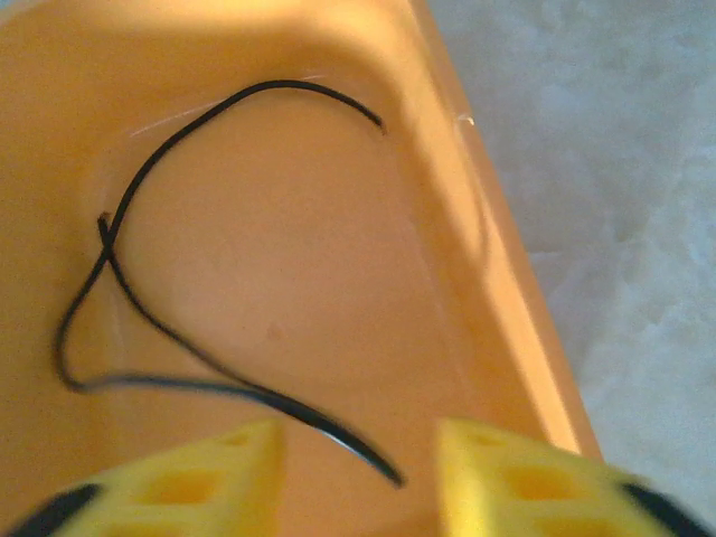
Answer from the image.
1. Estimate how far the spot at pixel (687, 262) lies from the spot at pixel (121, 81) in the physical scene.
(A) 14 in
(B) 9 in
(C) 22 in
(B) 9 in
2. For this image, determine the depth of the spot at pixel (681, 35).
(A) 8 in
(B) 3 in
(A) 8 in
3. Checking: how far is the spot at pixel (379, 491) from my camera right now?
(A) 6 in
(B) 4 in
(A) 6 in
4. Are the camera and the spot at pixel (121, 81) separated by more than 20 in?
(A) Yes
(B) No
(B) No
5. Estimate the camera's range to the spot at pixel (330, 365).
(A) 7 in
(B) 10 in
(A) 7 in
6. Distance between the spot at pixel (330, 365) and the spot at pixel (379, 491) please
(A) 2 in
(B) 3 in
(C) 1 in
(A) 2 in
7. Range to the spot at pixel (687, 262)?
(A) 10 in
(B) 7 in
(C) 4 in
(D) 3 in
(B) 7 in
